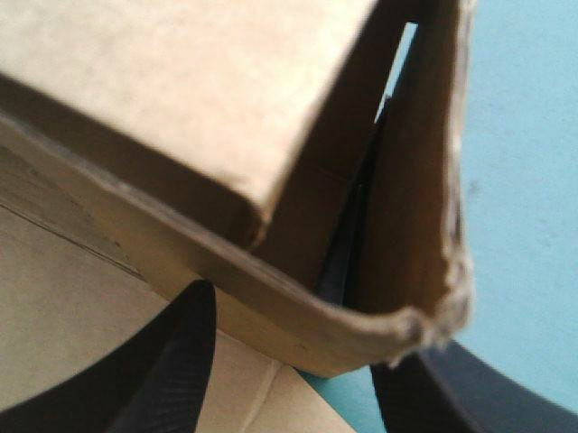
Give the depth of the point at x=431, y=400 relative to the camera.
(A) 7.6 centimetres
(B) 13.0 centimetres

(A) 7.6 centimetres

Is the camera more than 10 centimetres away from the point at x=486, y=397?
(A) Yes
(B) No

(B) No

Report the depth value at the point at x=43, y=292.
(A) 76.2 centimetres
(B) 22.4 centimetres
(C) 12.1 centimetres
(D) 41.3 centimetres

(B) 22.4 centimetres

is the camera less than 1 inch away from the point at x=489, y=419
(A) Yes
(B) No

(B) No

